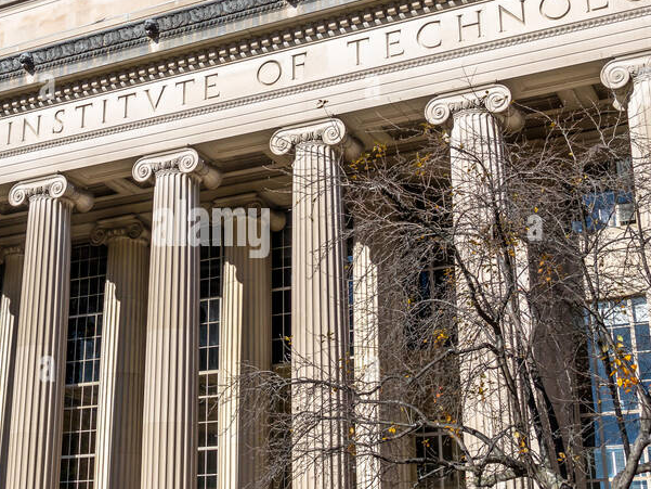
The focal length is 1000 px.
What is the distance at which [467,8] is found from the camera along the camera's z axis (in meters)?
22.9

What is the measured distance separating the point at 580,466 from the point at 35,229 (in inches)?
677

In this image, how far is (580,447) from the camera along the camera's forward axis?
14.6 m

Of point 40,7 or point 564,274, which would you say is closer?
point 564,274

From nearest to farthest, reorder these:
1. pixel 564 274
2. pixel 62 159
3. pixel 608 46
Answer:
pixel 564 274 < pixel 608 46 < pixel 62 159

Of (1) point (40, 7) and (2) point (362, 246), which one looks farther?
(1) point (40, 7)

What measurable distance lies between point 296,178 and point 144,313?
25.3ft

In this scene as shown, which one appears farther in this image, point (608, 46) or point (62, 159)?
point (62, 159)

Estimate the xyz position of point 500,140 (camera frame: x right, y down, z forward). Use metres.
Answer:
(3.52, -2.10, 20.96)

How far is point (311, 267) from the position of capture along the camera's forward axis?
22.4 meters

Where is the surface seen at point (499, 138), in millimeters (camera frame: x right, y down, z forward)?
(3522, -2162, 21115)

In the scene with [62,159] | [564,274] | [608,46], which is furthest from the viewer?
[62,159]

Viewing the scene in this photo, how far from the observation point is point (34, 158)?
1032 inches

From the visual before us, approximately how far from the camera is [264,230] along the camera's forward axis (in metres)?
27.3

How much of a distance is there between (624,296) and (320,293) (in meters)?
8.94

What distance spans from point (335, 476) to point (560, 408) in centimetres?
502

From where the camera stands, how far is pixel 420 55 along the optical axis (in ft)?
75.0

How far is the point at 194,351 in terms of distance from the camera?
76.9 feet

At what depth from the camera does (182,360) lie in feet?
76.2

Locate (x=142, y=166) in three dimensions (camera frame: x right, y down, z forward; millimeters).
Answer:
(-4567, -1950, 24676)

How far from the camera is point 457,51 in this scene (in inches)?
887

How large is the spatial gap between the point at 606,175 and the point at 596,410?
7.68m

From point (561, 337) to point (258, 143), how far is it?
11.1 meters
